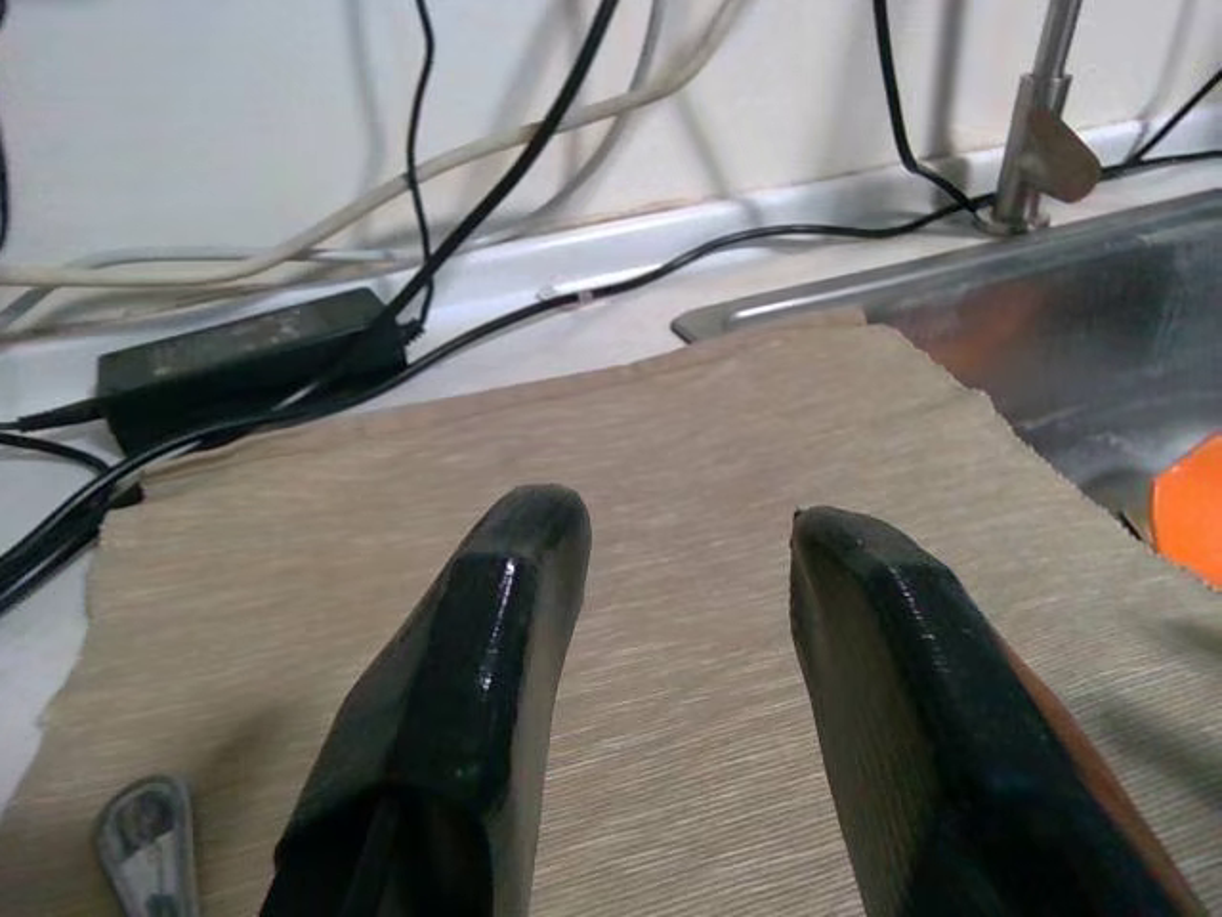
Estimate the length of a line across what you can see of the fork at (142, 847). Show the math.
Real span ~ 2.4 cm
Edges: (98, 851), (193, 844)
Span in pixels = sqrt((193 - 98)**2 + (851 - 844)**2) = 95 px
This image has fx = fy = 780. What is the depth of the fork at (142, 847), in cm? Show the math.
Distance from the camera = focal length * real span / span in pixels = 780 * 2.4 / 95 = 19.7 cm
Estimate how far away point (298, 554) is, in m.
0.27
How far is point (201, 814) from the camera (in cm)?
19.4
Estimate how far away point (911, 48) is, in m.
0.49
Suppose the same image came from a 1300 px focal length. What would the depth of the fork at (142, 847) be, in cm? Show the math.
Distance from the camera = focal length * real span / span in pixels = 1300 * 2.4 / 95 = 32.8 cm
